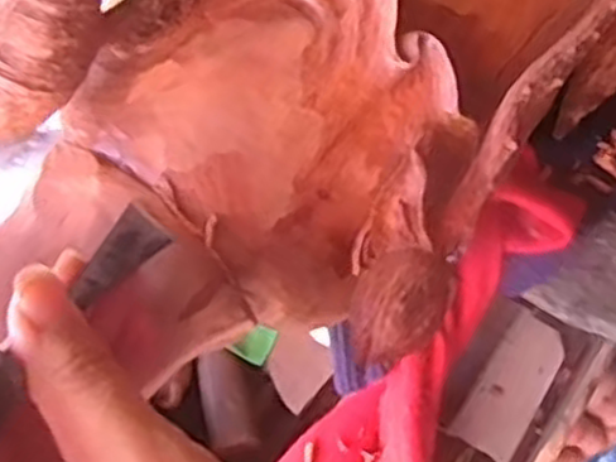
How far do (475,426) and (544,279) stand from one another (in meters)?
0.10

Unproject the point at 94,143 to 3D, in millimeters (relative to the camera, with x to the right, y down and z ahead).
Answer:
(-66, -28, 289)

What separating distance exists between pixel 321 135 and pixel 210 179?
37 millimetres

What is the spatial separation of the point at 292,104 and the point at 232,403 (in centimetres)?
25.0

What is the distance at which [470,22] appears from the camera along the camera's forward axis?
320mm

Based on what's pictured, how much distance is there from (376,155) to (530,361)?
229 millimetres

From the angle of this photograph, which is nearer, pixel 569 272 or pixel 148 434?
pixel 148 434

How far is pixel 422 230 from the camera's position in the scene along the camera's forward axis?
279mm

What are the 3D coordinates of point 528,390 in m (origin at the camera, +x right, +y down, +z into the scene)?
(0.117, 0.084, 0.481)

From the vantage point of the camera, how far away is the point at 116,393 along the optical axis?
225 millimetres

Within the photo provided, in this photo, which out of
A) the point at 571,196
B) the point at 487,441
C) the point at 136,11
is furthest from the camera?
the point at 487,441

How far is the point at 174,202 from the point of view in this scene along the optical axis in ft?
0.92

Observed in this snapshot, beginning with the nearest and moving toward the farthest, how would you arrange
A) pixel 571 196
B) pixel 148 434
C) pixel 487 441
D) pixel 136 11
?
pixel 148 434 → pixel 136 11 → pixel 571 196 → pixel 487 441

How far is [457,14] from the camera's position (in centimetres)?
31.9

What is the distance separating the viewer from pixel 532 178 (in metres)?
0.41

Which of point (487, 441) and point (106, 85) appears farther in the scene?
point (487, 441)

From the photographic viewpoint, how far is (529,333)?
47.9 centimetres

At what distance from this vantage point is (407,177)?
28.0 cm

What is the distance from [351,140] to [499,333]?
0.22m

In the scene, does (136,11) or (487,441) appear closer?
(136,11)

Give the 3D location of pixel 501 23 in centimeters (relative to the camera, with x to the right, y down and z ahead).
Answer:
(7.3, -7.8, 32.7)

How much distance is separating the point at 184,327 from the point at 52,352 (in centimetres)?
6.5

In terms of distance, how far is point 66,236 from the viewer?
28.0 centimetres
